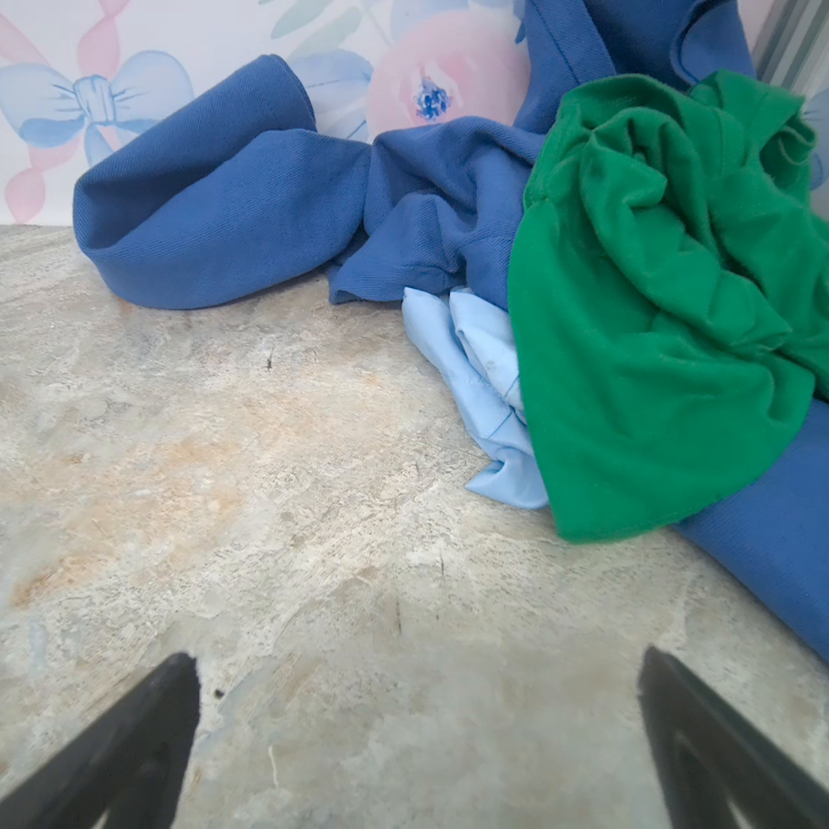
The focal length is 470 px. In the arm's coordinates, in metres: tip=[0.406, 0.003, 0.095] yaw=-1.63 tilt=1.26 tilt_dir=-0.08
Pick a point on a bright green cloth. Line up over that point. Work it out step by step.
Bright green cloth: at (675, 322)
Spot straight below the gripper: (412, 769)
Gap right in the image ≈ 0.111 m
Gap up in the image ≈ 0.138 m
Image right, in the arm's axes = (cos(yaw), sin(yaw)) = (cos(-1.63), sin(-1.63)) = (-0.059, -0.998)
Image up, in the arm's axes = (-sin(yaw), cos(yaw)) = (0.998, -0.059)
Move = gap right × image right + gap up × image up = 0.111 × (-0.059, -0.998) + 0.138 × (0.998, -0.059) = (0.131, -0.119) m
Goal = tip + move = (0.406, 0.003) + (0.131, -0.119) = (0.537, -0.116) m
Length of the move = √(0.131² + (-0.119)²) = 0.177 m
Lined up before moving (within 0.02 m)? 0.177 ≥ 0.02, so no
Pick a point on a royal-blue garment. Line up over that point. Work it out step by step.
Royal-blue garment: at (236, 208)
Spot straight below the gripper: (412, 769)
Gap right in the image ≈ -0.112 m
Gap up in the image ≈ 0.251 m
Image right, in the arm's axes = (cos(yaw), sin(yaw)) = (cos(-1.63), sin(-1.63)) = (-0.059, -0.998)
Image up, in the arm's axes = (-sin(yaw), cos(yaw)) = (0.998, -0.059)
Move = gap right × image right + gap up × image up = -0.112 × (-0.059, -0.998) + 0.251 × (0.998, -0.059) = (0.257, 0.097) m
Goal = tip + move = (0.406, 0.003) + (0.257, 0.097) = (0.663, 0.100) m
Length of the move = √(0.257² + 0.097²) = 0.275 m
Lined up before moving (within 0.02 m)? 0.275 ≥ 0.02, so no
